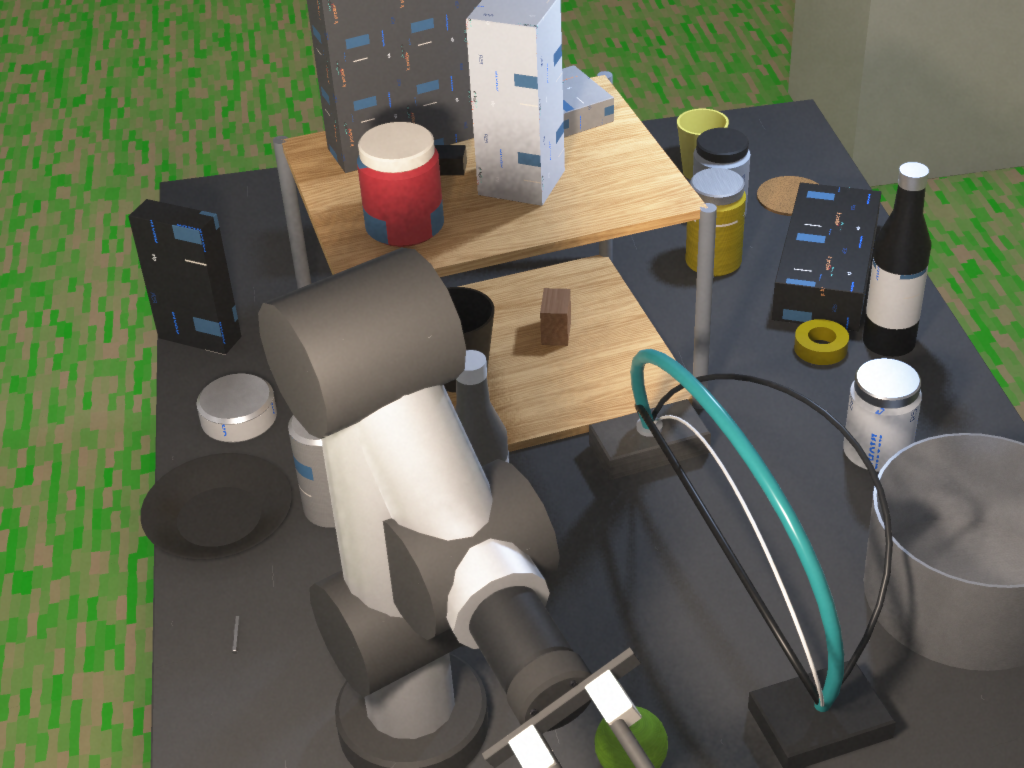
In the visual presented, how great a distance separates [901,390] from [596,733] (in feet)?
1.610

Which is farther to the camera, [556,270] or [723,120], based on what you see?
[723,120]

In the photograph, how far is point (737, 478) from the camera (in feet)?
5.236

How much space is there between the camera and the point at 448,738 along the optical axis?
1.315 metres

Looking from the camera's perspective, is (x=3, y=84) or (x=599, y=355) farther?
(x=3, y=84)

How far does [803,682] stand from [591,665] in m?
0.204

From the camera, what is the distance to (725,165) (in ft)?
6.187

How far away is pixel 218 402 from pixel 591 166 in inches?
19.03

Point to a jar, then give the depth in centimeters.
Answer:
(882, 410), 153.7 centimeters

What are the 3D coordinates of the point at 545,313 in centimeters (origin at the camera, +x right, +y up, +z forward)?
(3.8, 8.0, 173.4)

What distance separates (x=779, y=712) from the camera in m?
1.332

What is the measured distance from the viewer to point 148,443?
119.04 inches

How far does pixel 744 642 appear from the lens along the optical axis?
1.427 m

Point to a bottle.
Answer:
(899, 269)

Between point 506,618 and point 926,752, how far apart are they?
1.497ft

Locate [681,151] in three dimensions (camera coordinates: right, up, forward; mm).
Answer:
(226, 309, 2023)

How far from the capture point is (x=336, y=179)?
1593 millimetres

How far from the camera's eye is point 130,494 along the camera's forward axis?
2913 millimetres

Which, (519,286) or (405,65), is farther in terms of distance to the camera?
(519,286)
